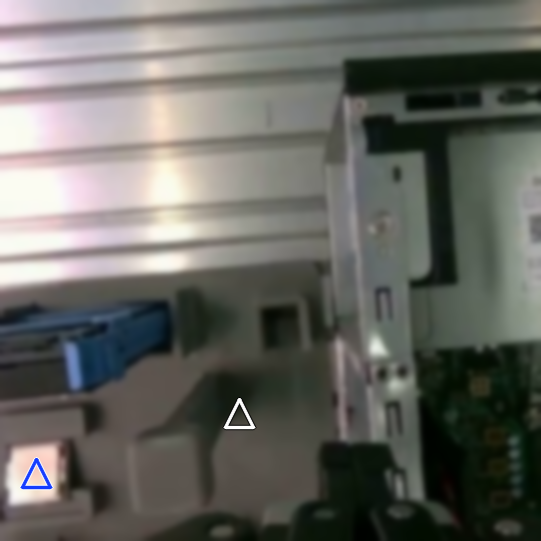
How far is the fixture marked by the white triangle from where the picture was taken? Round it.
0.37 metres.
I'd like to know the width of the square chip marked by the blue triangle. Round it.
0.03 metres.
